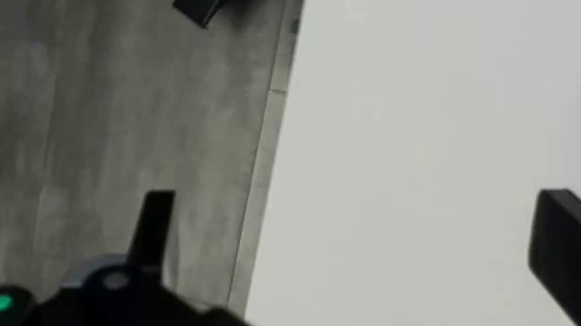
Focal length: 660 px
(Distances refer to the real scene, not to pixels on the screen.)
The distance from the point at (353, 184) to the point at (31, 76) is 1165 millimetres.
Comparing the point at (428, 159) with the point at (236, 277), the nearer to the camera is the point at (428, 159).
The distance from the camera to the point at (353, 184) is 372 millimetres.
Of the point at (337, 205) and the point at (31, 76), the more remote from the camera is the point at (31, 76).
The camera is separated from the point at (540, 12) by 339 millimetres.
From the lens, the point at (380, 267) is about 376 millimetres away.
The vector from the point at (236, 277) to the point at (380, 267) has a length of 966 millimetres.
